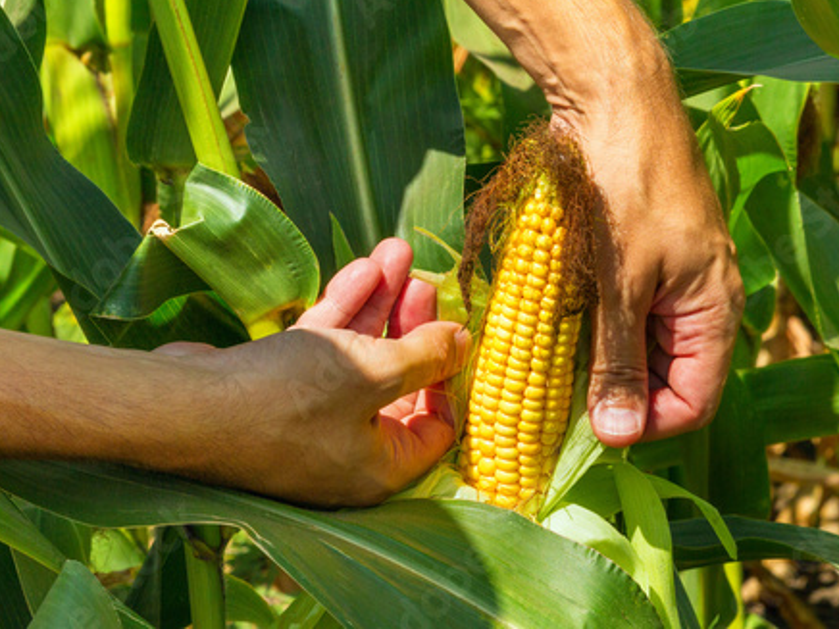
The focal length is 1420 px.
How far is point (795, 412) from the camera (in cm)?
81.9
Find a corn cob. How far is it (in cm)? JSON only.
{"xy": [528, 324], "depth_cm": 60.7}
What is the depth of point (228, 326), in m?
0.70
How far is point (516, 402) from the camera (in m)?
0.63
